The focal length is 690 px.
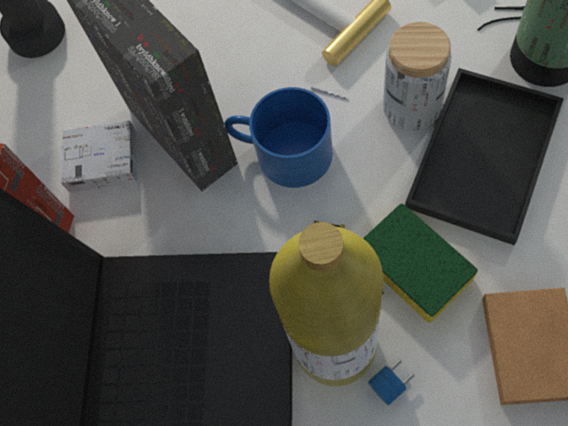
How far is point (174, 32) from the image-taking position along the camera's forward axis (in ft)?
2.116

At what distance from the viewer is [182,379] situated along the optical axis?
73.2 cm

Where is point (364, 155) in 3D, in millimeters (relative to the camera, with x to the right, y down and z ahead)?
(97, -69, 830)

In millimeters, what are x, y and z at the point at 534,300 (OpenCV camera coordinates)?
(263, 92, 719)

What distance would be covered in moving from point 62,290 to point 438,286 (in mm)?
390

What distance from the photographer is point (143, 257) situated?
79.3 cm

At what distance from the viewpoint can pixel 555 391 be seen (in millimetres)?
681

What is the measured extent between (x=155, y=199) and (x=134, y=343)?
17.9 cm

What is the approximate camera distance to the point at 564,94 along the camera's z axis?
83.6 cm

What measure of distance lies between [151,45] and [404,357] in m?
0.408

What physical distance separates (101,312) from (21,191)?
0.160m

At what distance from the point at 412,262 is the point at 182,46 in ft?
1.068

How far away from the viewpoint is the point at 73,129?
33.67 inches

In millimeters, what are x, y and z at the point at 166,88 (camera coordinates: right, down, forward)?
(-110, -116, 643)

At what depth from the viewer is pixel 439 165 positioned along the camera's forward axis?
81.2 cm

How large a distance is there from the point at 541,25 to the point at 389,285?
333 millimetres

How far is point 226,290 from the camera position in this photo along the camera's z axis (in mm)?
767

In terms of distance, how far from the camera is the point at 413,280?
2.391 ft
